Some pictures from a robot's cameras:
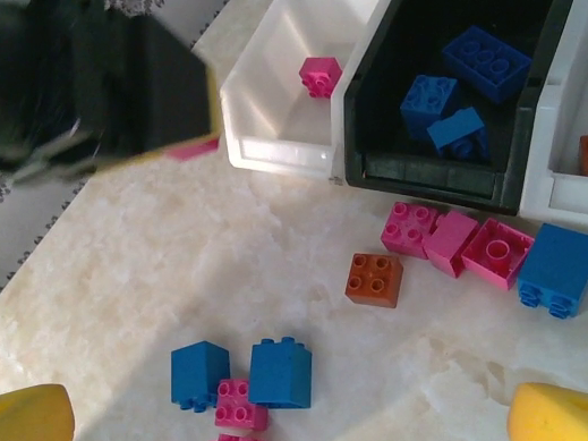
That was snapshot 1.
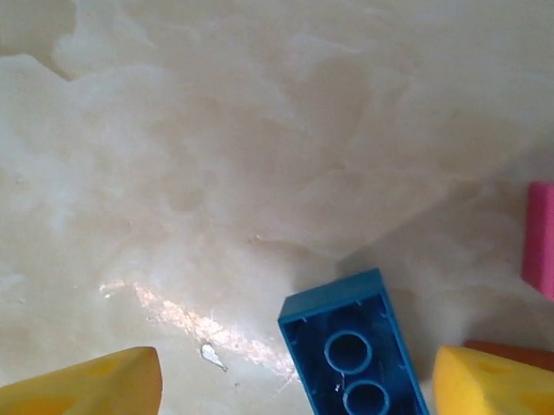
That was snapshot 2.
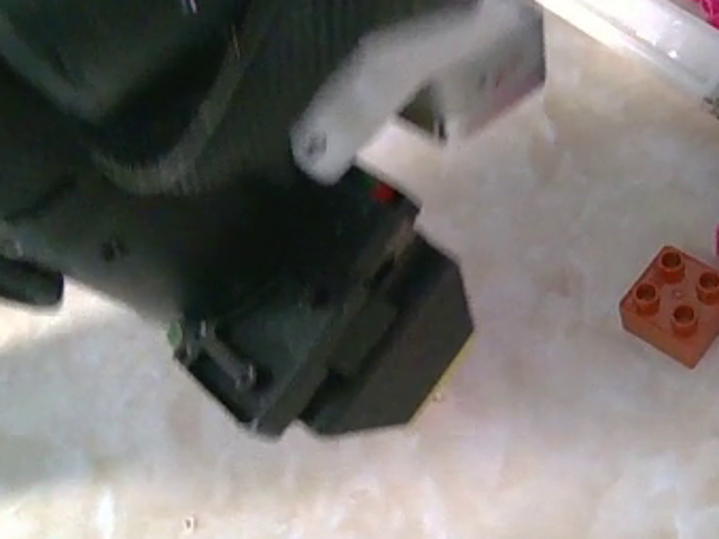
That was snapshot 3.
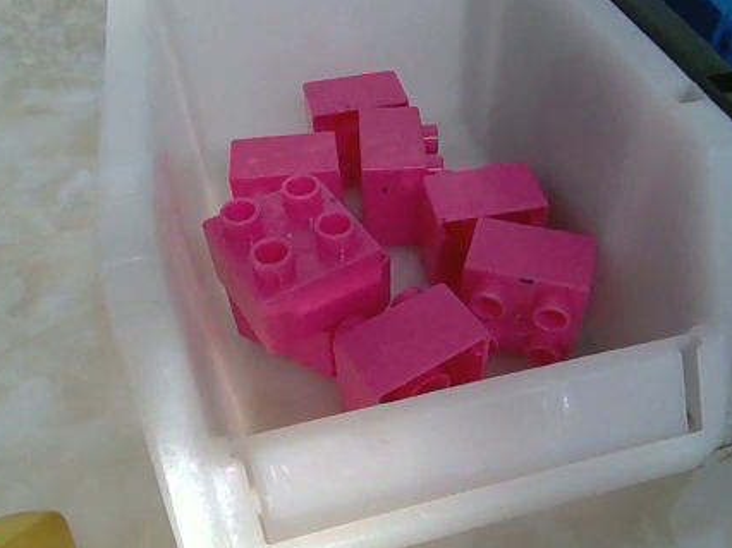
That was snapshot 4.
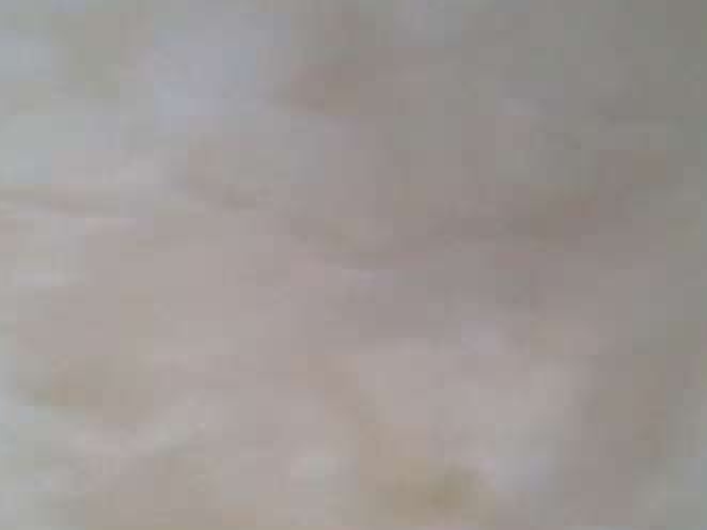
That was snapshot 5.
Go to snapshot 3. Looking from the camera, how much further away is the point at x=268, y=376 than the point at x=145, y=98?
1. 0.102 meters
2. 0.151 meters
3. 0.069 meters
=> 3. 0.069 meters
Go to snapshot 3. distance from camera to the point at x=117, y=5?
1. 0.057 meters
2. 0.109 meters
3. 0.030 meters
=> 2. 0.109 meters
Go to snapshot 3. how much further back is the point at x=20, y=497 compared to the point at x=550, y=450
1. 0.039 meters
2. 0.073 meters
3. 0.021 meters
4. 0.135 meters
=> 2. 0.073 meters
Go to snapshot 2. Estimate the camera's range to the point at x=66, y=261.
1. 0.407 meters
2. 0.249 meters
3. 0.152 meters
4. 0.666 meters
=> 3. 0.152 meters
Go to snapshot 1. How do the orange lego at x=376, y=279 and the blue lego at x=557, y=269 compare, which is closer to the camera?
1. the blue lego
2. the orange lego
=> 1. the blue lego
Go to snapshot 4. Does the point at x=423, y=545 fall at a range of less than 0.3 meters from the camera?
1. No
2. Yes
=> 2. Yes
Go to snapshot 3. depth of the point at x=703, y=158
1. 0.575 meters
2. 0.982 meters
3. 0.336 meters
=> 3. 0.336 meters
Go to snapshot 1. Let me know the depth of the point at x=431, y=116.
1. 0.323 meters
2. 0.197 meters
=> 1. 0.323 meters
